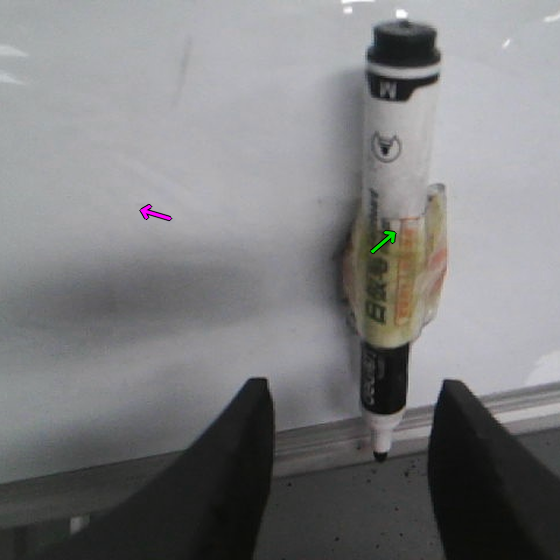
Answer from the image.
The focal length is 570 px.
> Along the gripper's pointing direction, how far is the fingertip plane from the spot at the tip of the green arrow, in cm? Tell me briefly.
Around 3.1 cm to go.
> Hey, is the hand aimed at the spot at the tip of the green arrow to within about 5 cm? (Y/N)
Y.
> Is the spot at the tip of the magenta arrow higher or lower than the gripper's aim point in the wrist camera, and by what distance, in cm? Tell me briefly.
Just 2.9 cm up.
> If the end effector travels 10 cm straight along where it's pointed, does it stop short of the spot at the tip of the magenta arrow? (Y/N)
N.
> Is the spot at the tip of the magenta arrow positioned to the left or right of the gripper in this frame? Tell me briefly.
That's left.
